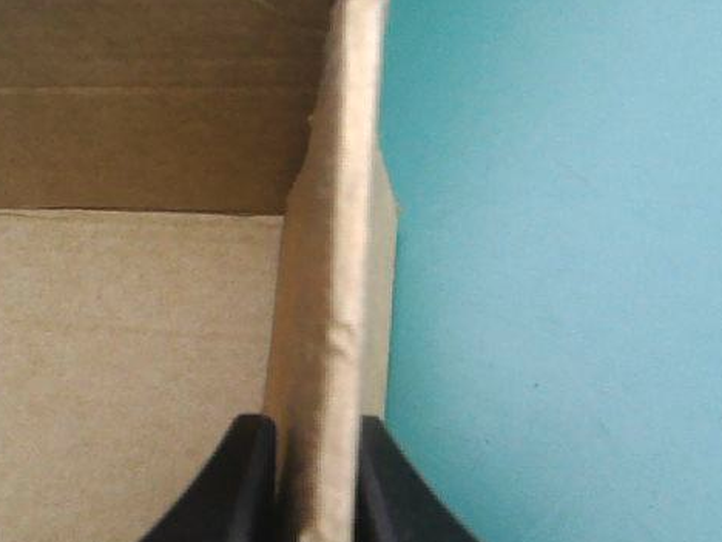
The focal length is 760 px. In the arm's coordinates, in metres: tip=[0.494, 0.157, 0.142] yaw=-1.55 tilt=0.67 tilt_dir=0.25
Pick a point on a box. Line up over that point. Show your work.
Box: pixel (70, 267)
Going straight down, the gripper lands at: (348, 479)
Gap right in the picture: about -0.073 m
Gap up in the picture: about 0.053 m
Picture right, in the arm's axes = (cos(yaw), sin(yaw)) = (cos(-1.55), sin(-1.55)) = (0.021, -1.000)
Picture up, in the arm's axes = (-sin(yaw), cos(yaw)) = (1.000, 0.021)
Move = gap right * picture right + gap up * picture up = -0.073 * (0.021, -1.000) + 0.053 * (1.000, 0.021) = (0.051, 0.074) m
Goal = tip + move = (0.494, 0.157) + (0.051, 0.074) = (0.545, 0.231) m
Distance to move = sqrt(0.051^2 + 0.074^2) = 0.090 m
Lined up before moving (within 0.02 m)? 0.090 >= 0.02, so no
